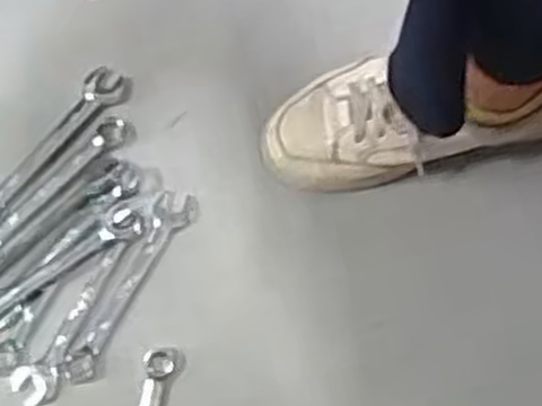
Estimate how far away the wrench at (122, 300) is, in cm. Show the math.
Edge pixels: (188, 194), (71, 385)
Actual span across the line of sight ≈ 16.2 cm
Span in the image = √((188 − 71)² + (385 − 194)²) = 224 px
Focal length ≈ 890 px
Depth = focal length × actual span ÷ span in the image = 890 × 16.2 ÷ 224 = 64.4 cm
